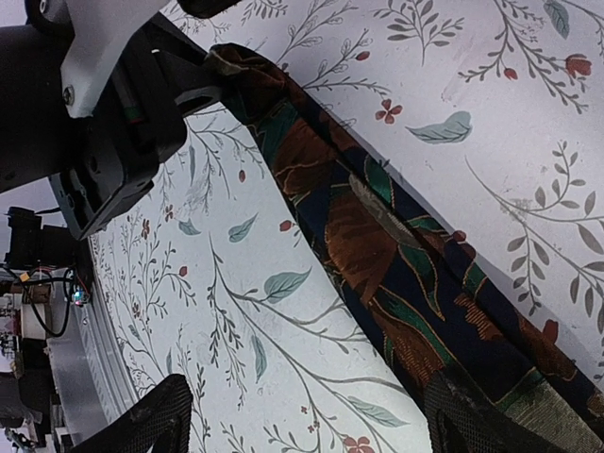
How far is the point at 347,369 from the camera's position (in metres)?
0.131

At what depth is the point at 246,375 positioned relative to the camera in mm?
168

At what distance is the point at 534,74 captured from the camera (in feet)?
0.314

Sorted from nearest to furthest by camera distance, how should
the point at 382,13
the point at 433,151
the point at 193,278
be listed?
the point at 433,151 → the point at 382,13 → the point at 193,278

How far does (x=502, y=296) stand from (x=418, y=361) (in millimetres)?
40

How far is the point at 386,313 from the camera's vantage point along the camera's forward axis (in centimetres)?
12.0

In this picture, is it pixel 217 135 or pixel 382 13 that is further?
pixel 217 135

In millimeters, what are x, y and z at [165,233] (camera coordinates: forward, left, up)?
(245, 112, -8)

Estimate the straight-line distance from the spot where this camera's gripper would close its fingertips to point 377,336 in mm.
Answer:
41

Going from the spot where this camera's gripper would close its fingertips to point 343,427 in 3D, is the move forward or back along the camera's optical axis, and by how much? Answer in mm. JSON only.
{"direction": "forward", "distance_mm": 33}

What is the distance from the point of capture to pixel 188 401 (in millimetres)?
92

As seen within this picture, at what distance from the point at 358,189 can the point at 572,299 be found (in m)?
0.096

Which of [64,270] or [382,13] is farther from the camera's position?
[64,270]

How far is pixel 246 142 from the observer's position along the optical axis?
0.195 metres

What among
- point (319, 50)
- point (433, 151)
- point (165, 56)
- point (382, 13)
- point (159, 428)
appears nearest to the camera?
point (159, 428)

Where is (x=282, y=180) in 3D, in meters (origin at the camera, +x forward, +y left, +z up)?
(0.160, 0.010, 0.021)

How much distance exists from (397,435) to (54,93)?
0.174 meters

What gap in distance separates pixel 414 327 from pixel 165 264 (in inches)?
7.74

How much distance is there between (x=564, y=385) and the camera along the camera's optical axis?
73 millimetres

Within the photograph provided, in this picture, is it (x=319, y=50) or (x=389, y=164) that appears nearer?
(x=389, y=164)

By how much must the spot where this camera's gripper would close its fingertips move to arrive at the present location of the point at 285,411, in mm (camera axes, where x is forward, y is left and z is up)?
(54, 11, -45)

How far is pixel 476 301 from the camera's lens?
101mm

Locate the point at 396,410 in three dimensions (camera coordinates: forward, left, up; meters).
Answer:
(0.114, -0.038, -0.077)

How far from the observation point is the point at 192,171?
0.232m

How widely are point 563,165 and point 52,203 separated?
79.9 centimetres

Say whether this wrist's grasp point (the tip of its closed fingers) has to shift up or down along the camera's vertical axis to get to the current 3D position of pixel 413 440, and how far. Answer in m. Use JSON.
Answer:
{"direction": "down", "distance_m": 0.036}

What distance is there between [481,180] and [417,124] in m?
0.037
